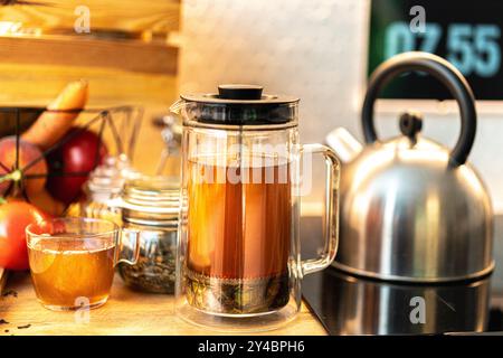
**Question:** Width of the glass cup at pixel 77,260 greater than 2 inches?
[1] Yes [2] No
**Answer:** [1] Yes

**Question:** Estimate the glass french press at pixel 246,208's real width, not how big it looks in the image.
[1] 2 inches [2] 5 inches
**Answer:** [2] 5 inches

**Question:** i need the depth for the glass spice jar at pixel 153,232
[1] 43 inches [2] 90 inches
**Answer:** [1] 43 inches

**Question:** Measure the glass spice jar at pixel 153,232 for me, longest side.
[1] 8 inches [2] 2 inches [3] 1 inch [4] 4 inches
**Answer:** [4] 4 inches

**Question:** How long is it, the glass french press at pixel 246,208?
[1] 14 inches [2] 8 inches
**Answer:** [2] 8 inches

